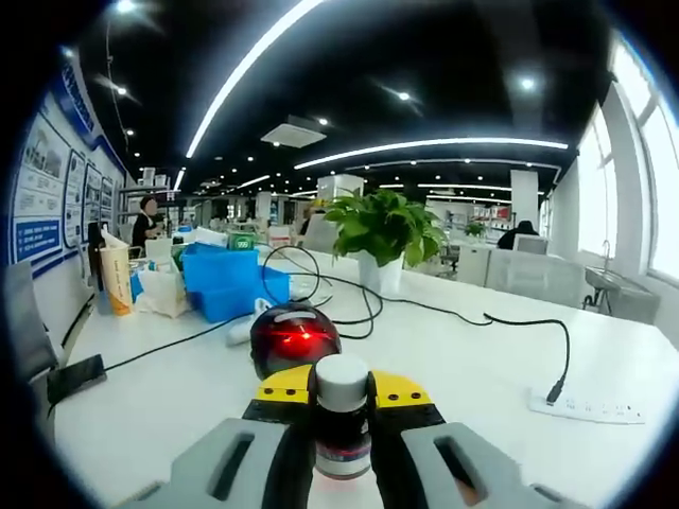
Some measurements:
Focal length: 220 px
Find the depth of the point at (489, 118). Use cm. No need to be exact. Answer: 234 cm
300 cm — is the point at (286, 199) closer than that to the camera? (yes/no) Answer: No
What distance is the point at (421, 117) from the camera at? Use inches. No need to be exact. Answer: 112 in
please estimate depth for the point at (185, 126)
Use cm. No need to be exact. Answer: 275 cm
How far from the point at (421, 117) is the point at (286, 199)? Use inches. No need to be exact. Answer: 135 in
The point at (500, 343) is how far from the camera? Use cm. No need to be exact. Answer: 36 cm
